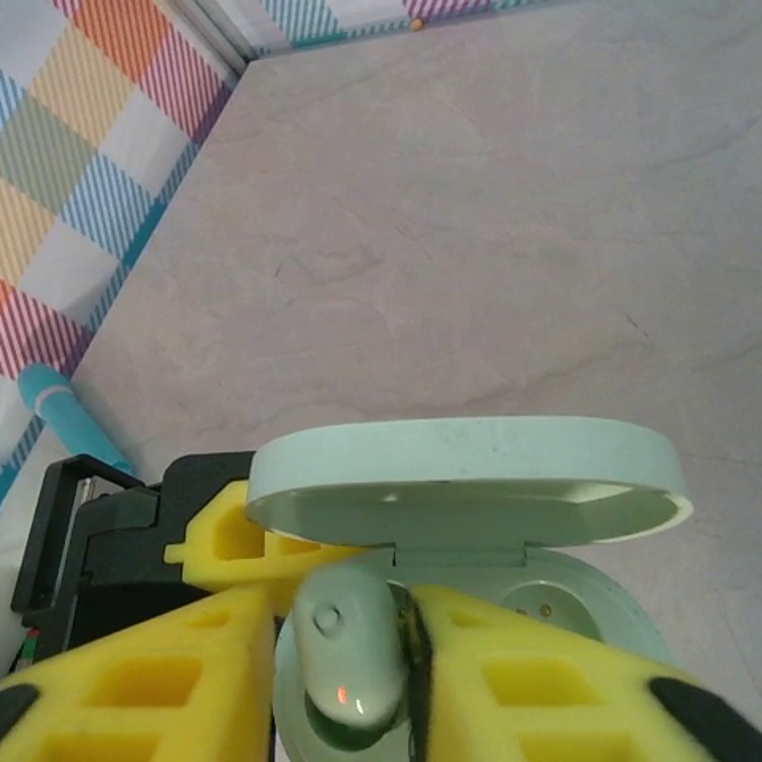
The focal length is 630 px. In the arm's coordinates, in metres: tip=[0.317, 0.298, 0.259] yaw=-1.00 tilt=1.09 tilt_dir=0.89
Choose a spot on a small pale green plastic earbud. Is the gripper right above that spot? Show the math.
Small pale green plastic earbud: pixel (343, 643)
Spot straight below the gripper: (340, 618)
Error right in the picture ≈ 0.003 m
Error up in the picture ≈ -0.004 m
Picture right, in the arm's axes = (cos(yaw), sin(yaw)) = (cos(-1.00), sin(-1.00)) = (0.540, -0.841)
Picture up, in the arm's axes = (-sin(yaw), cos(yaw)) = (0.841, 0.540)
Move = error right * picture right + error up * picture up = 0.003 * (0.540, -0.841) + (-0.004) * (0.841, 0.540) = (-0.002, -0.005) m
Goal = tip + move = (0.317, 0.298) + (-0.002, -0.005) = (0.315, 0.293) m
Distance to move = sqrt((-0.002)^2 + (-0.005)^2) = 0.005 m
Lined up (within 0.02 m)? 0.005 < 0.02, so yes
